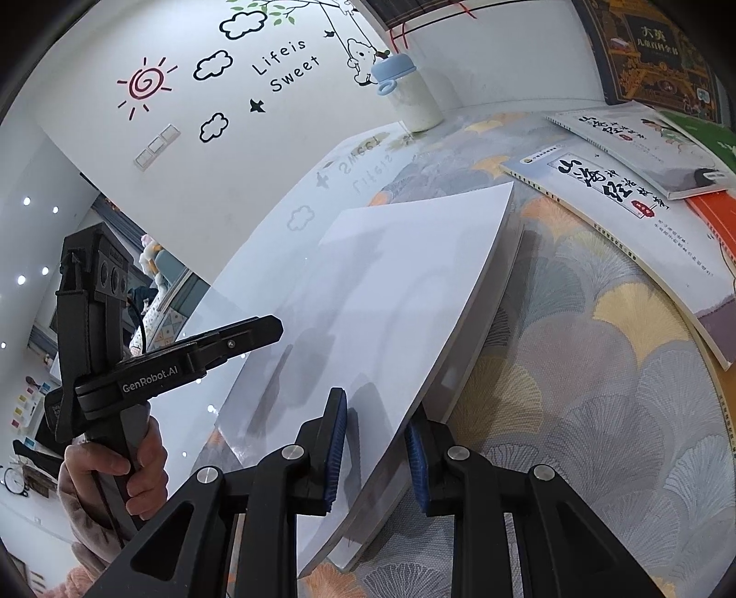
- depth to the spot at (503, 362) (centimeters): 12.5
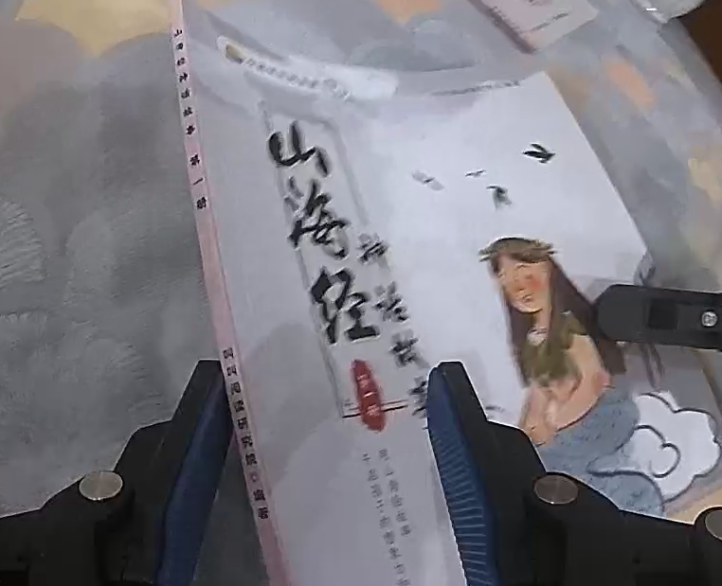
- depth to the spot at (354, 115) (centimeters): 18.1
